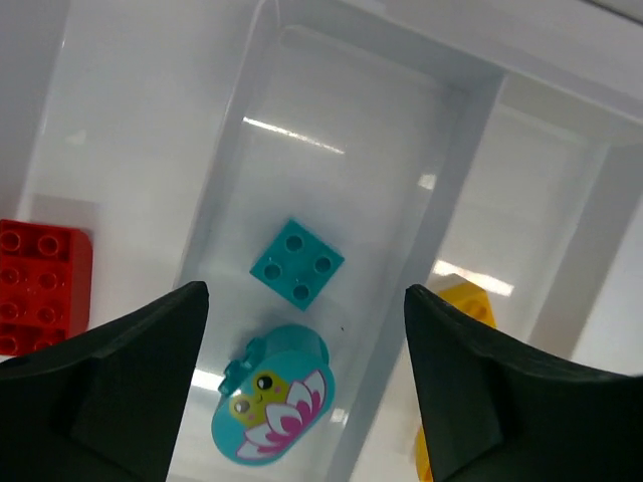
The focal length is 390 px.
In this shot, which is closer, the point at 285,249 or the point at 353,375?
the point at 285,249

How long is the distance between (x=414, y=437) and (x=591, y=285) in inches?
4.99

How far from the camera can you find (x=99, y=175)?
187 mm

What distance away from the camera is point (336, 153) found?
19.1 cm

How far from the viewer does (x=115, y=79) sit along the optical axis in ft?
0.594

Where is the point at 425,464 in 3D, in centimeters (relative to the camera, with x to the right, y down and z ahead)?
(5.6, 11.2, 20.0)

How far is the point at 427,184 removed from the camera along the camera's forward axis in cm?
19.6

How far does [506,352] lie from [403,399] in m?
0.145

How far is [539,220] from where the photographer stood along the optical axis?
20.2cm

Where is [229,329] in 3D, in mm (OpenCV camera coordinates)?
(-45, 42, 201)

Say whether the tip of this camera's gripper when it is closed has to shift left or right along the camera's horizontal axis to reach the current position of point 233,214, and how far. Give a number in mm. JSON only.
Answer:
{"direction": "left", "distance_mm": 36}

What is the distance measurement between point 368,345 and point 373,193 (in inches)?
3.13

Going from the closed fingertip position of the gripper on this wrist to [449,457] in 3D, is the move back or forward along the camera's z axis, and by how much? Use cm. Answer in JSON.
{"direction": "back", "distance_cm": 5.2}

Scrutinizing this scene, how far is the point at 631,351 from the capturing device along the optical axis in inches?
8.54

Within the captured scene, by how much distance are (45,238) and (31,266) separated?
15mm

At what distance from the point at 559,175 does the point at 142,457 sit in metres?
0.216

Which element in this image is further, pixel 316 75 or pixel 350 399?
pixel 350 399

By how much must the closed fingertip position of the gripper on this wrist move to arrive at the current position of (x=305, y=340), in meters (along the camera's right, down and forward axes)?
(0.000, 0.027, 0.034)

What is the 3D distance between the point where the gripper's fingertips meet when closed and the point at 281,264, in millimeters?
33

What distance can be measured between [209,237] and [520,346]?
148mm

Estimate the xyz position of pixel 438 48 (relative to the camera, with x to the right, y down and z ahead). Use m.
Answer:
(0.058, -0.095, 0.185)

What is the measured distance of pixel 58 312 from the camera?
175mm

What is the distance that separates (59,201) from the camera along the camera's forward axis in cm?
18.7

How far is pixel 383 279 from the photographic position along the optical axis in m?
0.202
